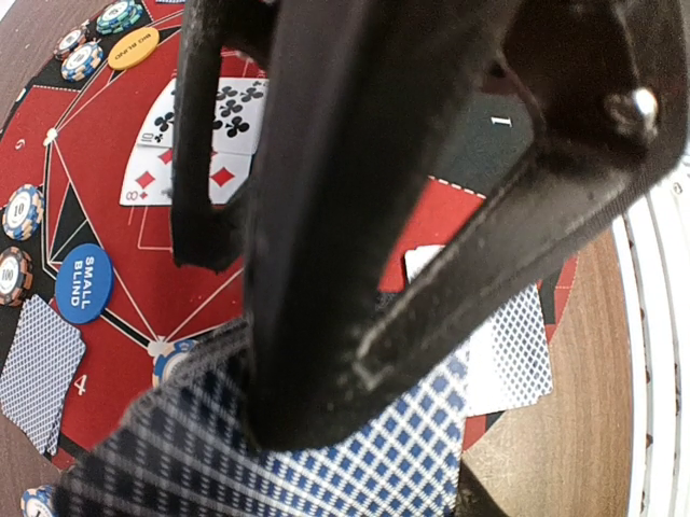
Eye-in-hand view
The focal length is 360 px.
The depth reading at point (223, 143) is nineteen centimetres.
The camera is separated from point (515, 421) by sixteen centimetres.
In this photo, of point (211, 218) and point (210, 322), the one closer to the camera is point (211, 218).
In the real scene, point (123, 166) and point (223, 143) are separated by seven centimetres, point to point.
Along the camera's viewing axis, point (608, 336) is seventeen centimetres out.
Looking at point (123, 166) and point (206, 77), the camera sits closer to point (206, 77).
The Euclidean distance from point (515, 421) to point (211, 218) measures seventeen centimetres.
